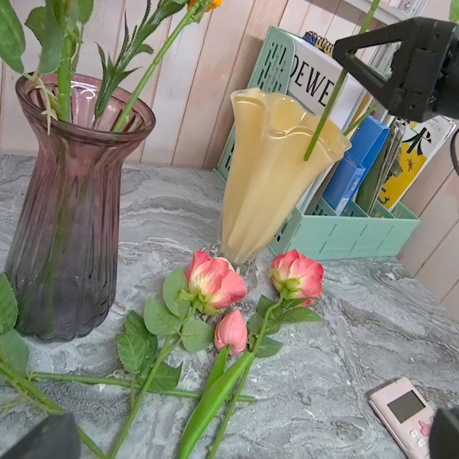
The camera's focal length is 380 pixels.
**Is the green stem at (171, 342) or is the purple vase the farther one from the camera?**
Probably the green stem.

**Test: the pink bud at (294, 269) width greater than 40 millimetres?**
Yes.

